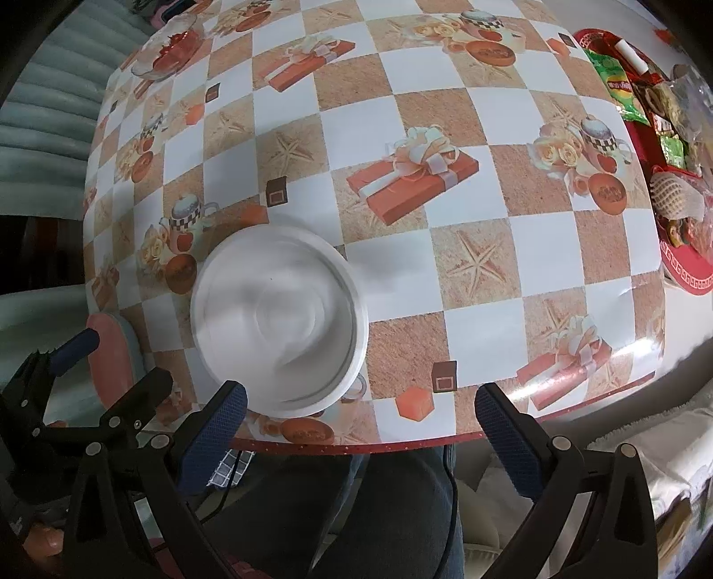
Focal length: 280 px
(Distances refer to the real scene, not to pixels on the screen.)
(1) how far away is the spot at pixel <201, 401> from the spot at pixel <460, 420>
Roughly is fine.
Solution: My estimate is 0.26 meters.
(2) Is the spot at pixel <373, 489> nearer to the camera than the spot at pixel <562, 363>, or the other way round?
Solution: The spot at pixel <562, 363> is in front.
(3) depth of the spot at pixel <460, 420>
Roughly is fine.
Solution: Close to 0.20 meters.
